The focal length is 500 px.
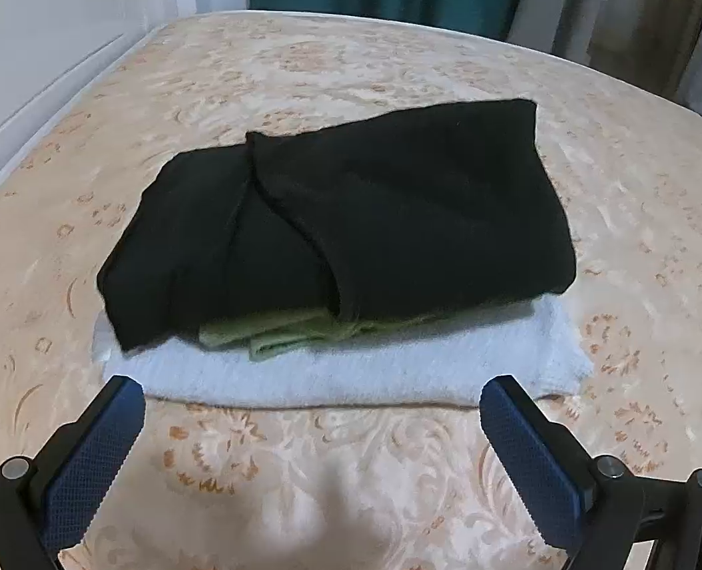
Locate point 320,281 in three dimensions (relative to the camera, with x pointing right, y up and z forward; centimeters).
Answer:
(-1.5, 0.2, 24.2)

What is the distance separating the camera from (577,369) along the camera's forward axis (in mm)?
292

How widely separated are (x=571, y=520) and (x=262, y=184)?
8.81 inches

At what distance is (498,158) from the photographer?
267mm

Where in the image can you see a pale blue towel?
(326, 378)

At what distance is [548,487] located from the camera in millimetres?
76

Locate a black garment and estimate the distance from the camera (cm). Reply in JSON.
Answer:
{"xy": [365, 218], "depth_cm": 24.3}

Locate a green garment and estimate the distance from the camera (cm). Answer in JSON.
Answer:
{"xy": [272, 335], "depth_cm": 27.1}

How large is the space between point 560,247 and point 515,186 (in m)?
0.043

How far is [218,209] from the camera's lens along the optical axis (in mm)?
250

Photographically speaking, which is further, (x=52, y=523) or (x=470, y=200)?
(x=470, y=200)

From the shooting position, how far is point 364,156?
26.9 cm

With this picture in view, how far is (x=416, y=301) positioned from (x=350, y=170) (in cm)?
8.1

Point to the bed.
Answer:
(692, 218)

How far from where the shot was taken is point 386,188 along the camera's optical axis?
0.258 m

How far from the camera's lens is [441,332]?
295 millimetres

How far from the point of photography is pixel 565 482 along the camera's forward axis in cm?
7.2

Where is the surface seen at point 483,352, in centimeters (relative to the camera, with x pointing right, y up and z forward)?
(8.1, -4.1, 28.9)

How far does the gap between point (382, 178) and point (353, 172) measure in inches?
0.65
